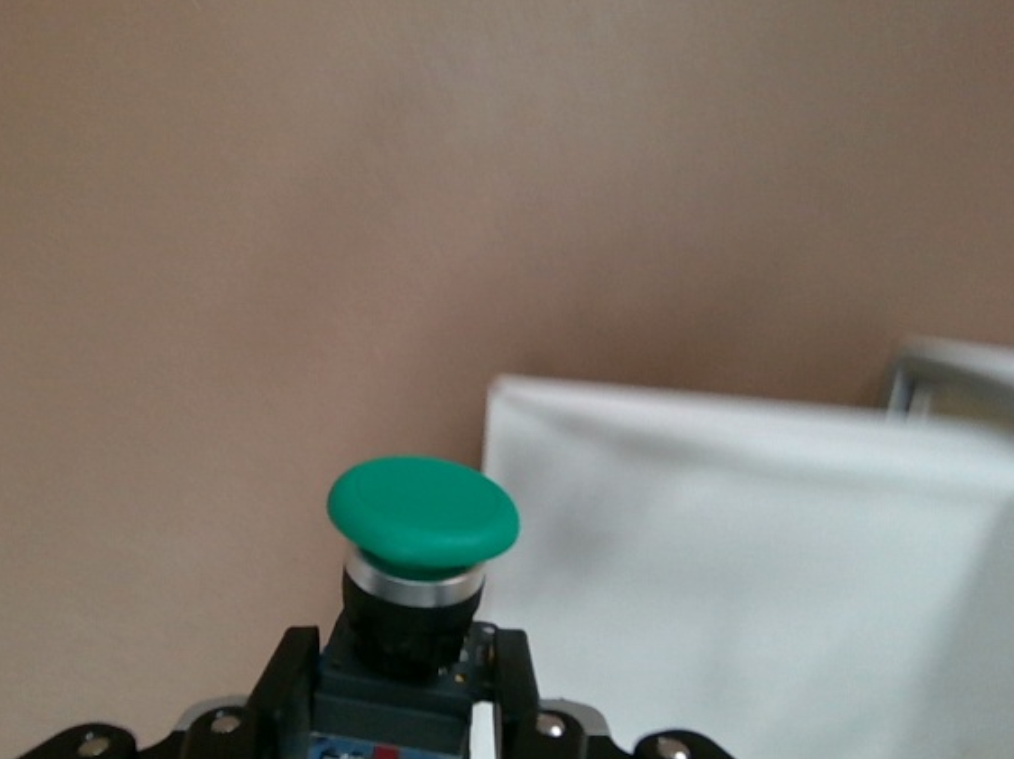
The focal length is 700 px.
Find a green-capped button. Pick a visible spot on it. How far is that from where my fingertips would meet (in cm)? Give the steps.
Where the fingertips would meet: pixel (409, 671), depth ≈ 16.4 cm
Green-capped button: pixel (424, 518), depth ≈ 13.3 cm
Forward = object depth − fingertip depth = 13.3 − 16.4 = -3.1 cm
Right of the fingertips ≈ 0.5 cm
Down from the fingertips ≈ -4.0 cm
Distance = √(forward² + right² + down²) = √((-3.1)² + 0.5² + (-4.0)²) = 5.1 cm
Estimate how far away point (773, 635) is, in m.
0.264
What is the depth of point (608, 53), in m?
0.275
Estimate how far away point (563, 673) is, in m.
0.273
